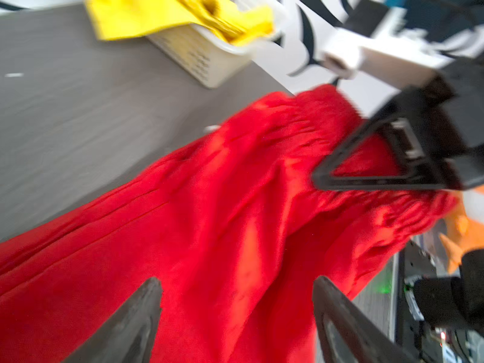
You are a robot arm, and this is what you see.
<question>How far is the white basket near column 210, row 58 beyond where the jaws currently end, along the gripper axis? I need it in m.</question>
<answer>0.303</answer>
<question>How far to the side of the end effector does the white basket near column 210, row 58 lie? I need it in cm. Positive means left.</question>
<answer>3.3</answer>
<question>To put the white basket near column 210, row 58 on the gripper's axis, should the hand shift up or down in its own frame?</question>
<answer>up</answer>
